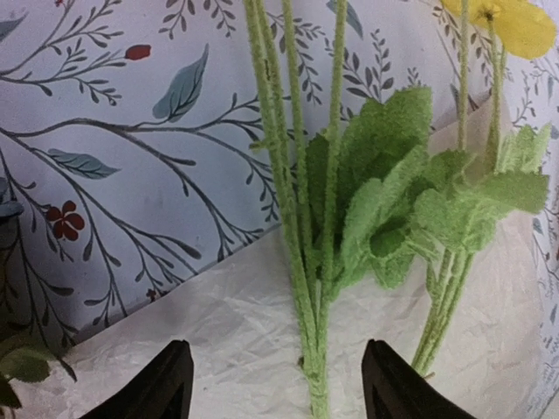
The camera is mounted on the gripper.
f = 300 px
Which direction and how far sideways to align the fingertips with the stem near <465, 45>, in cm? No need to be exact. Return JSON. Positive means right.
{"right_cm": 11}
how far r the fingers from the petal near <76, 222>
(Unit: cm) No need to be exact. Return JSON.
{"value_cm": 9}
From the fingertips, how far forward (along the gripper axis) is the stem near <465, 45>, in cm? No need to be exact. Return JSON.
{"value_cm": 9}
